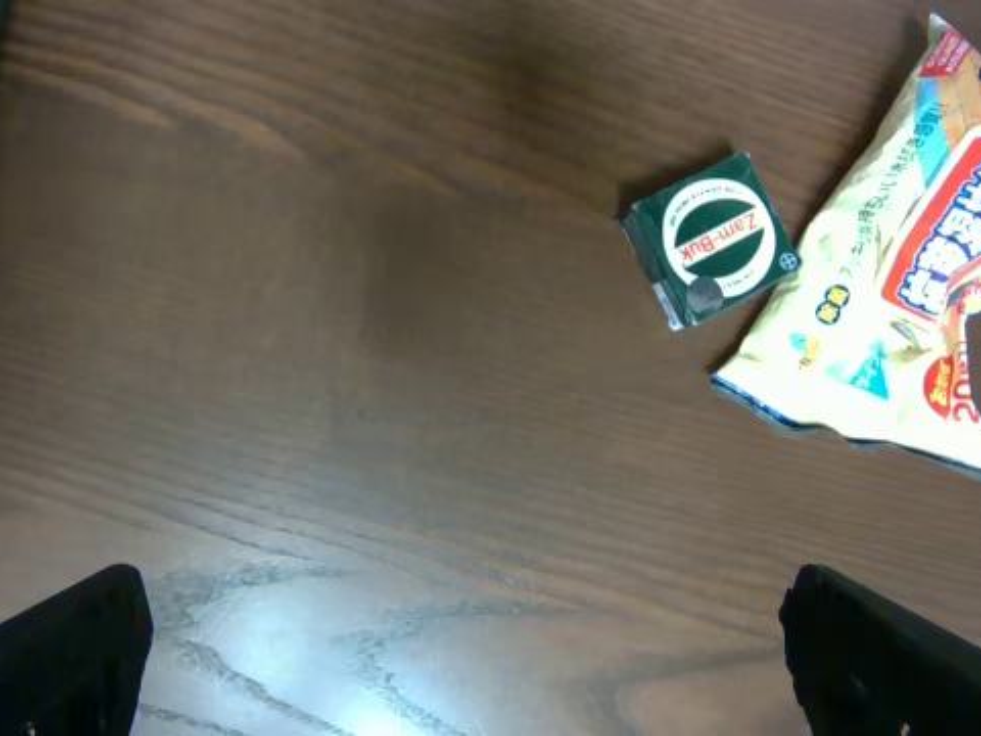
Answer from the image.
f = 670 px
Prompt: Of the teal packet and the snack bag near <967, 211>, which is nearer to your fingertips?
A: the snack bag
B: the teal packet
Response: B

